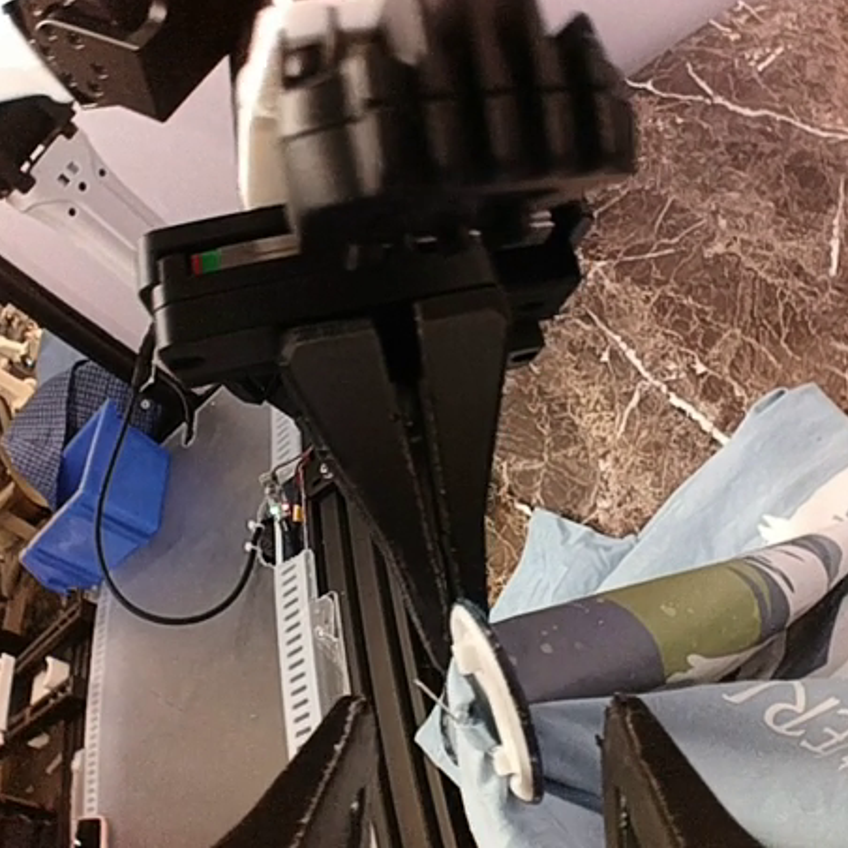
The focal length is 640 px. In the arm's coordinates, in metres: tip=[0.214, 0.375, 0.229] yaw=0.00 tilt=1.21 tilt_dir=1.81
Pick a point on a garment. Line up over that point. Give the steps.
Garment: at (809, 715)
Spot straight below the gripper: (750, 780)
Error right in the picture ≈ 0.042 m
Error up in the picture ≈ 0.003 m
Picture right, in the arm's axes = (cos(yaw), sin(yaw)) = (cos(0.00), sin(0.00)) = (1.000, 0.000)
Picture up, in the arm's axes = (-sin(yaw), cos(yaw)) = (0.000, 1.000)
Move = error right * picture right + error up * picture up = 0.042 * (1.000, 0.000) + 0.003 * (0.000, 1.000) = (0.042, 0.003) m
Goal = tip + move = (0.214, 0.375) + (0.042, 0.003) = (0.256, 0.378) m
Length of the move = sqrt(0.042^2 + 0.003^2) = 0.042 m
Lined up before the move (within 0.02 m)? 0.042 >= 0.02, so no
